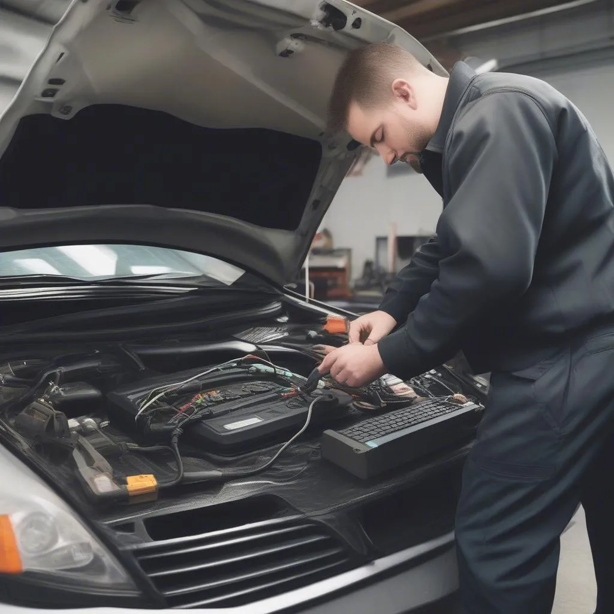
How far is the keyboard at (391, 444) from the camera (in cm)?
116.5
